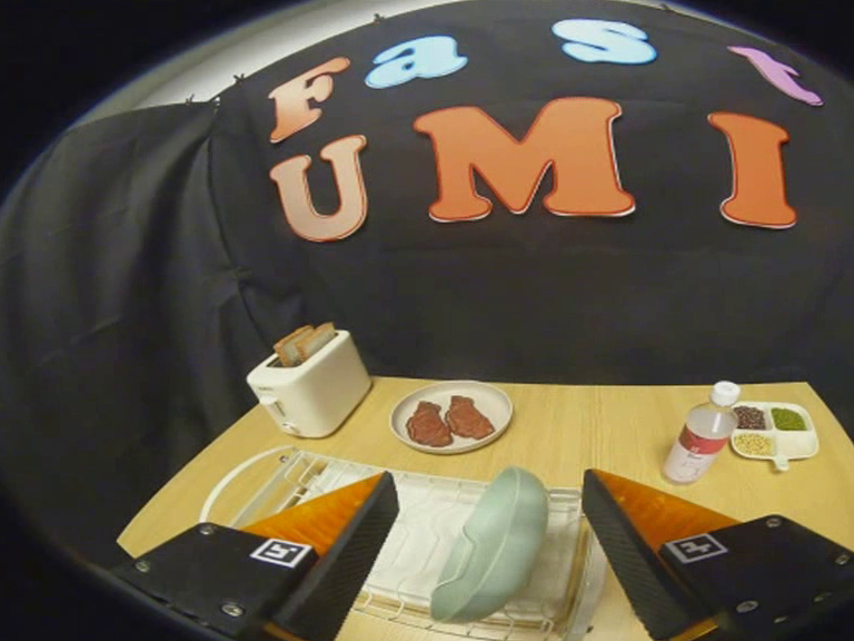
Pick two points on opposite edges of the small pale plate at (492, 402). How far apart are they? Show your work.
Physical size ≈ 19.5 cm
Opposite edges: (389, 422), (511, 412)
Apparent size = √((511 − 389)² + (422 − 412)²) = 122 px
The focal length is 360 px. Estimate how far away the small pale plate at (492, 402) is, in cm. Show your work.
Depth = focal length × physical size / apparent size = 360 × 19.5 / 122 = 57.5 cm
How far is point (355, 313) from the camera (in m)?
0.79
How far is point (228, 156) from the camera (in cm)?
61.4
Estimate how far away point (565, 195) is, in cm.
51.0
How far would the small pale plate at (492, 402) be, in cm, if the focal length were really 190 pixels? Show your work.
Depth = focal length × physical size / apparent size = 190 × 19.5 / 122 = 30.4 cm
